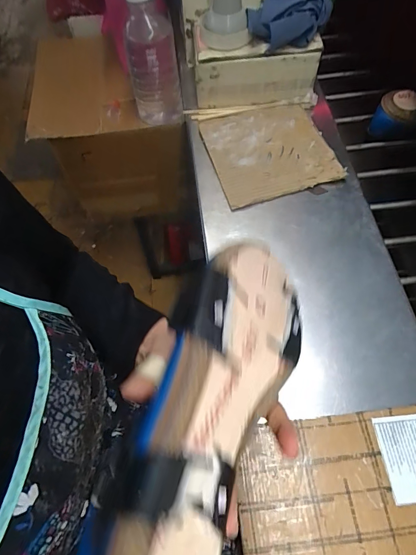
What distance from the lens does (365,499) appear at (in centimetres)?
35.1

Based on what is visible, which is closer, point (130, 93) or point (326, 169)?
point (326, 169)

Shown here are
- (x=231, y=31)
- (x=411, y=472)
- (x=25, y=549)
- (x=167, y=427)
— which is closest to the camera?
(x=167, y=427)

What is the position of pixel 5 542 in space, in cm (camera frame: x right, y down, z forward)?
(-11.0, 14.4, 19.6)

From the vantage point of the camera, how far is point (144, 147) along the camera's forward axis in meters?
0.75

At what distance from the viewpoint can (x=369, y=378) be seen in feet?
1.33

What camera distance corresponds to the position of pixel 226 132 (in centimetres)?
57.4

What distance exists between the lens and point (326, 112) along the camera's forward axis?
587 millimetres

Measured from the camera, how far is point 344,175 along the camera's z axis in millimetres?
530

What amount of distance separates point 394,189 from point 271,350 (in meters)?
0.54

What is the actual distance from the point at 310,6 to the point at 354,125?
0.21m

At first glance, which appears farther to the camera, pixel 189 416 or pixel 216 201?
pixel 216 201

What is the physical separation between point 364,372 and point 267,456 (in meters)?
0.14

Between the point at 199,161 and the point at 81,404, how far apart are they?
41.5 cm

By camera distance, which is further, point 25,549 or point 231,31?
point 231,31

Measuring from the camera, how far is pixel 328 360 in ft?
1.37

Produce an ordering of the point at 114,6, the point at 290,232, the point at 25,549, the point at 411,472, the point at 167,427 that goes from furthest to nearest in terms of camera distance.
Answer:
1. the point at 114,6
2. the point at 290,232
3. the point at 411,472
4. the point at 25,549
5. the point at 167,427

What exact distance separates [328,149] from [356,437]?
39.5 centimetres

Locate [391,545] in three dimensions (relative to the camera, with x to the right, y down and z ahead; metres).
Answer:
(0.165, 0.241, 0.334)

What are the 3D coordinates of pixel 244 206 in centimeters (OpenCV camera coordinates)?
(5.2, -10.2, 51.9)

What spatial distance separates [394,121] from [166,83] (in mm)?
397

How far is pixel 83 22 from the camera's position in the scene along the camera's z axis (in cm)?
82.6

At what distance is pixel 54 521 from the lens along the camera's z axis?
0.719 ft
